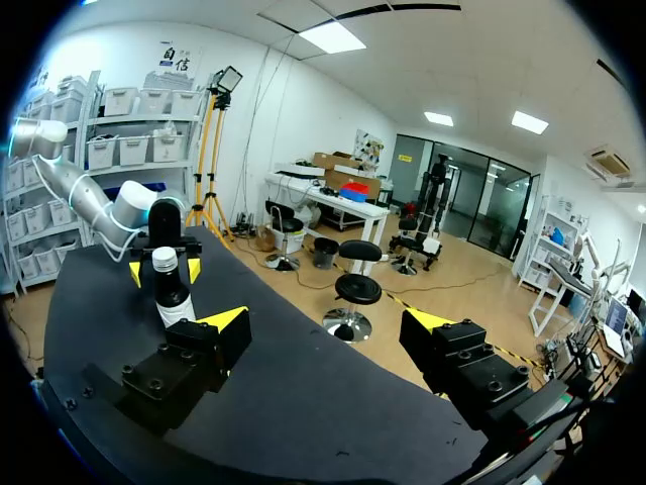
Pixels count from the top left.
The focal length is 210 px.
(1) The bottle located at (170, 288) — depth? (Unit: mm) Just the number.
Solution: 245
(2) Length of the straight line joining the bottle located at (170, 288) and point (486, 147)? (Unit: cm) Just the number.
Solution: 512.5
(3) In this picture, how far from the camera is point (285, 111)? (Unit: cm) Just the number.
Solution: 231.1
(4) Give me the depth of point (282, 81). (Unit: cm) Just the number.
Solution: 205.4
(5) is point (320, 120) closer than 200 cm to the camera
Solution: No.
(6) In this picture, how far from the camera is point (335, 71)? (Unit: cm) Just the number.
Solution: 232.7
